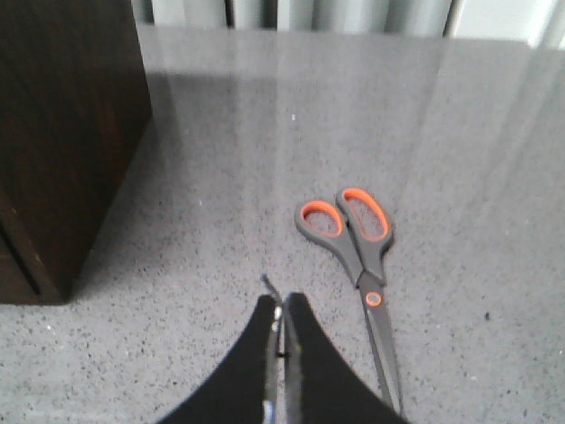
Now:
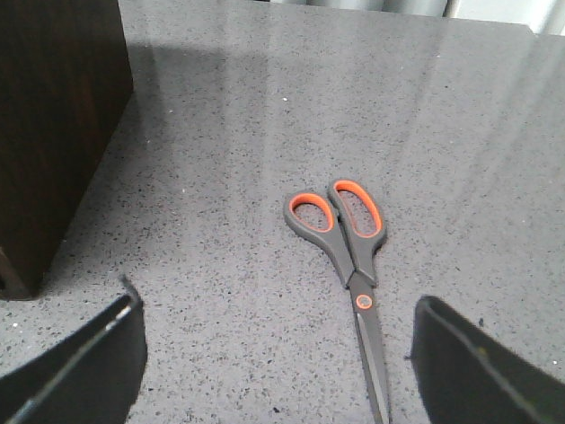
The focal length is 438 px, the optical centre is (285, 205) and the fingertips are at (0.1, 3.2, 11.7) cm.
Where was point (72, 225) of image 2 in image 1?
[98, 236]
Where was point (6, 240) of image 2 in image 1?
[42, 249]
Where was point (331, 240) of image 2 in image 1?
[340, 243]
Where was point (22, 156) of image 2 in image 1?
[55, 173]
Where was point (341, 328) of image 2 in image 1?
[353, 324]
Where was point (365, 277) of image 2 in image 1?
[374, 276]
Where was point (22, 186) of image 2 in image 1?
[55, 200]
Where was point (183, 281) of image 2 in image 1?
[203, 285]
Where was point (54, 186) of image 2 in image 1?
[83, 200]
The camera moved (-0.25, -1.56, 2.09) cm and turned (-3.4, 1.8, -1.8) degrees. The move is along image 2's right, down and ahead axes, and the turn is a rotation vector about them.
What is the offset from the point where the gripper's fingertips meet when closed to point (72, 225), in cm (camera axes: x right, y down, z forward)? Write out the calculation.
Match in image 1: (98, 236)
Lens distortion: small
Corrected for the turn = (98, 236) rotated by (3.4, -1.8, 1.8) degrees = (81, 204)
Parallax in y = 204 - 225 = -21 px
Pixels from centre = 204 - 205 = -1 px
Depth = (focal length * move down - pixels from centre * move ahead) / parallax = (438 * (-1.56) - (-1) * 2.09) / (-21) = (-683.28 - (-2.09)) / (-21) = -681.19 / (-21) = 32.4 cm
Right of the camera: about -15.6 cm
Down from the camera: about 1.4 cm
From the fingertips = (right, down, depth) - fingertips = (-15.6, 1.4, 32.4) - (0.1, 3.2, 11.7) = (-15.7, -1.8, 20.7) cm
Would closing now pinch that exact spot? no
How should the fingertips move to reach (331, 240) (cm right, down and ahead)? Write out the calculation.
Match in image 1: (340, 243)
Lens distortion: small
Corrected for the turn = (340, 243) rotated by (3.4, -1.8, 1.8) degrees = (325, 218)
Parallax in y = 218 - 240 = -22 px
Pixels from centre = 218 - 205 = 13 px
Depth = (focal length * move down - pixels from centre * move ahead) / parallax = (438 * (-1.56) - 13 * 2.09) / (-22) = (-683.28 - 27.17) / (-22) = -710.45 / (-22) = 32.3 cm
Right of the camera = (x - centre x) * depth / focal length = (331 - 285) * 32.3 / 438 = 3.4 cm
Down from the camera = (y - centre y) * depth / focal length = (240 - 205) * 32.3 / 438 = 2.6 cm
From the fingertips = (right, down, depth) - fingertips = (3.4, 2.6, 32.3) - (0.1, 3.2, 11.7) = (3.3, -0.6, 20.6) cm
Would closing now pinch that exact spot? no
